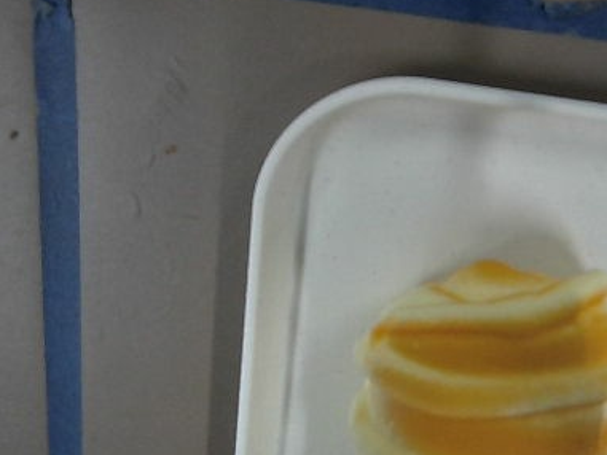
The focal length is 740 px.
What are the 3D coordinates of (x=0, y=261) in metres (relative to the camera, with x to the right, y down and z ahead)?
(-0.079, 0.009, 0.204)

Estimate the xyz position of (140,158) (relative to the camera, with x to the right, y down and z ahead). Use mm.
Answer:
(-39, -17, 187)

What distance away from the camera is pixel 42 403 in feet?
0.715

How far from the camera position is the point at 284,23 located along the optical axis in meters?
0.170

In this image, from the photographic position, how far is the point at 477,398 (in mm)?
153

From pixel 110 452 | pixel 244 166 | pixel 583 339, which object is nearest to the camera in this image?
pixel 583 339

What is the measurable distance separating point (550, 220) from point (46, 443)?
0.155 meters

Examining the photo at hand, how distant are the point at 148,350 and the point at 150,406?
18mm

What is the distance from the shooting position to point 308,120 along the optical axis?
164 mm

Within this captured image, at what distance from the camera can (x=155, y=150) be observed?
18.6 cm

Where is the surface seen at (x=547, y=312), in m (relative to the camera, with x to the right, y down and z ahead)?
(0.052, 0.018, 0.155)

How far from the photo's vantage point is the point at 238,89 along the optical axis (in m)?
0.177

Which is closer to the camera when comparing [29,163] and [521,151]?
[521,151]

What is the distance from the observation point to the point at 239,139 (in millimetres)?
181

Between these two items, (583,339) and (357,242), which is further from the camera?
(357,242)

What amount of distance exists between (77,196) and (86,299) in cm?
2.9

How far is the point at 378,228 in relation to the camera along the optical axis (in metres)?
0.181

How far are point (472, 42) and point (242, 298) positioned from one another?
8.7 cm

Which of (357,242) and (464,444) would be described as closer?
(464,444)

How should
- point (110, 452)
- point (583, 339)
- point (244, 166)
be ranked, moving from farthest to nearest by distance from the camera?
point (110, 452) > point (244, 166) > point (583, 339)

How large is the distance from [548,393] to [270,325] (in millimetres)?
73

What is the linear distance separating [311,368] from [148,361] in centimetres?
4.5

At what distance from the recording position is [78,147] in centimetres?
18.9
